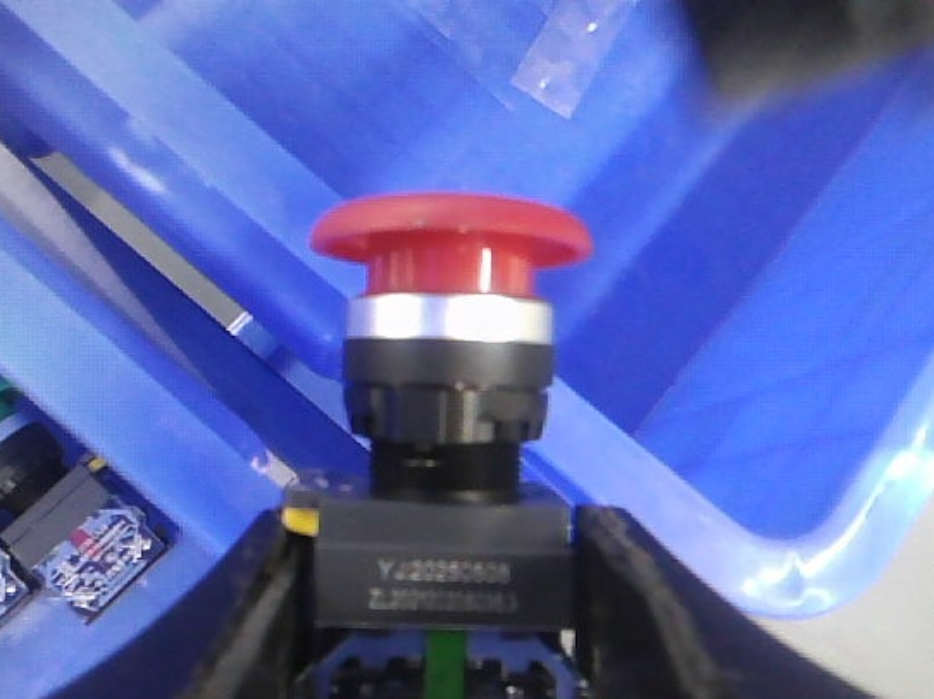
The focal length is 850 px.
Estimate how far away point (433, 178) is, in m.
0.357
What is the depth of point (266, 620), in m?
0.087
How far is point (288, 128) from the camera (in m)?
0.347
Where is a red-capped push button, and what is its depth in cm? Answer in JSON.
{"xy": [429, 241], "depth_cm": 10.0}
